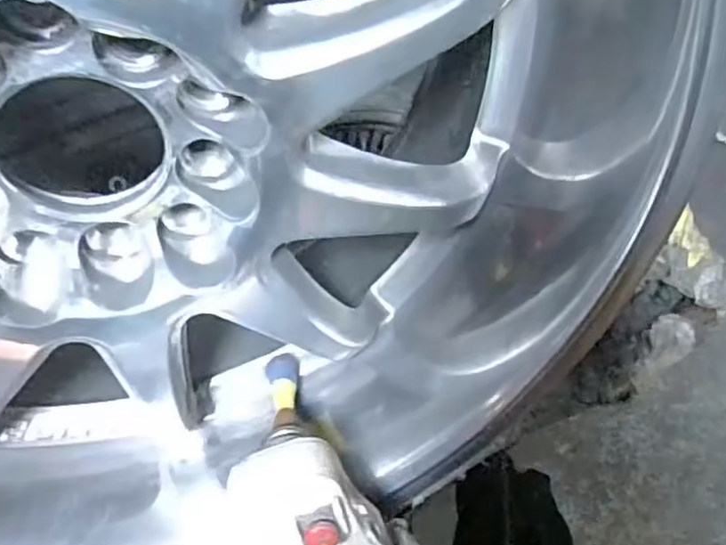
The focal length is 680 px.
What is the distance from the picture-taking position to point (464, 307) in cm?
41.3

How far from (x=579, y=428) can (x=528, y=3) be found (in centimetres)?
89.8

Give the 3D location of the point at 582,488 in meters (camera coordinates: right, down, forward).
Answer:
(0.362, 0.355, 1.074)

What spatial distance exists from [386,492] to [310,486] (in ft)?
0.324

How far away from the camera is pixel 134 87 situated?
269 millimetres

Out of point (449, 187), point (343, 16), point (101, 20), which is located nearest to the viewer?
point (101, 20)

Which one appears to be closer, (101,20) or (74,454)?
(101,20)

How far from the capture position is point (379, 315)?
1.379ft

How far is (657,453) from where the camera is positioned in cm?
107.5

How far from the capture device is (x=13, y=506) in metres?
0.373

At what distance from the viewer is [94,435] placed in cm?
41.4

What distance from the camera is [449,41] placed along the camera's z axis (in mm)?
267

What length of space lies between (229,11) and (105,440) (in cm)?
28.6

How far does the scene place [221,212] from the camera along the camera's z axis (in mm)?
300

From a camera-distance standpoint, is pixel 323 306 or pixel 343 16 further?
pixel 323 306

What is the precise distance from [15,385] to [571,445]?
0.942 metres

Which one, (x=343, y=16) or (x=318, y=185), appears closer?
(x=343, y=16)

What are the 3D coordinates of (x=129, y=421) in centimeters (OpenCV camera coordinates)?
(-14.2, 9.2, 42.8)

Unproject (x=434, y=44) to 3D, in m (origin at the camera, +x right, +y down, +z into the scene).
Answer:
(0.028, -0.088, 0.264)

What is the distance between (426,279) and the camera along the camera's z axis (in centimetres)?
41.1

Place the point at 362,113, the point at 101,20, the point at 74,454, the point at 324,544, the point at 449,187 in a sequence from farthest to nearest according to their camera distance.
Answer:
the point at 362,113 → the point at 74,454 → the point at 449,187 → the point at 324,544 → the point at 101,20

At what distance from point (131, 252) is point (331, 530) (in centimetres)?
15.6

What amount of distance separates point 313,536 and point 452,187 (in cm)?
17.2
